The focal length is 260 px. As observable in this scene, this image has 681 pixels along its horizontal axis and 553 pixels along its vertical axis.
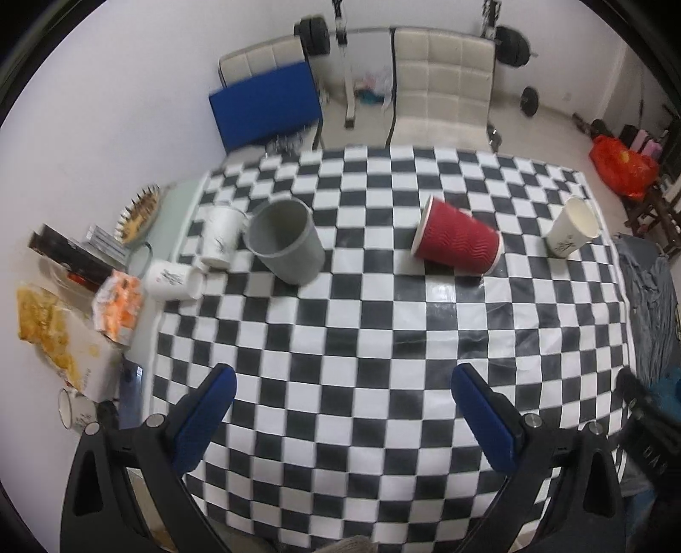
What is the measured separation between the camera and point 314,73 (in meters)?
1.639

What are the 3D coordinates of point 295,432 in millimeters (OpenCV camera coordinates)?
(-65, 196, 314)

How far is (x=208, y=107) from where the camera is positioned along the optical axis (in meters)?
0.825

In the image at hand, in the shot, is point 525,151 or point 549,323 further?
point 525,151

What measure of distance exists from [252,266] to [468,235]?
0.331 m

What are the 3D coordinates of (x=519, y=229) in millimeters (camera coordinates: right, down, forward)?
(303, -101, 367)

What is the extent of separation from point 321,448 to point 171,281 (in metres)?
0.345

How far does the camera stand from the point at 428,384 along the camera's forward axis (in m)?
0.313

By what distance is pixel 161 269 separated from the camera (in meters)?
0.367

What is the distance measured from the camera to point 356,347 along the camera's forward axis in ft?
1.134

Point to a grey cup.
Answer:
(284,241)

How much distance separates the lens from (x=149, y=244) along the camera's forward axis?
0.491 m

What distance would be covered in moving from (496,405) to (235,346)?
1.212 feet

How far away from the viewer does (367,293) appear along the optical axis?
0.370 m

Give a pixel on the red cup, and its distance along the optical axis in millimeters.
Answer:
(457, 241), 301 millimeters

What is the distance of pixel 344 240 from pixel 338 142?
1.470 meters

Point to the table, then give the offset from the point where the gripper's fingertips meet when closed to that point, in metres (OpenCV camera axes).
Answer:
(383, 340), offset (0.055, 0.035, 0.213)

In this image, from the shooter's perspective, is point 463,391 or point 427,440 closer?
point 463,391

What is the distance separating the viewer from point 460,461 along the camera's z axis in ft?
0.875

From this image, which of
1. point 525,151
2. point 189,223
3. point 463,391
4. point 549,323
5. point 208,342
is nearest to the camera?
point 463,391
